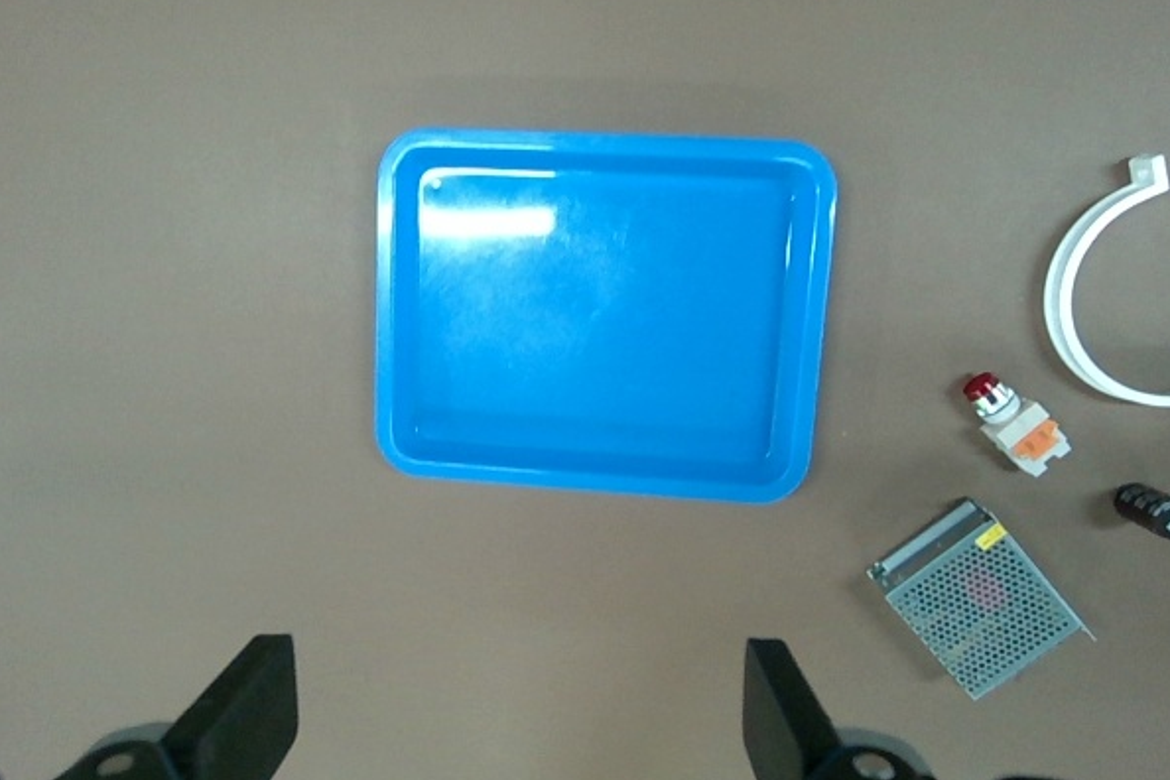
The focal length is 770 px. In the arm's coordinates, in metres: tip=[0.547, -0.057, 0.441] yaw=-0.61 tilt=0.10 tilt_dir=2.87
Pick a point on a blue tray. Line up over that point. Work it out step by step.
Blue tray: at (603, 300)
Going straight down, the gripper lands at: (609, 402)
Error right in the picture ≈ -0.004 m
Error up in the picture ≈ 0.080 m
Picture right, in the arm's axes = (cos(yaw), sin(yaw)) = (cos(-0.61), sin(-0.61)) = (0.820, -0.573)
Picture up, in the arm's axes = (-sin(yaw), cos(yaw)) = (0.573, 0.820)
Move = error right × picture right + error up × picture up = -0.004 × (0.820, -0.573) + 0.080 × (0.573, 0.820) = (0.043, 0.068) m
New position = tip + move = (0.547, -0.057) + (0.043, 0.068) = (0.590, 0.011) m
Length of the move = √(0.043² + 0.068²) = 0.080 m
Lined up already (within 0.02 m)? 0.080 ≥ 0.02, so no
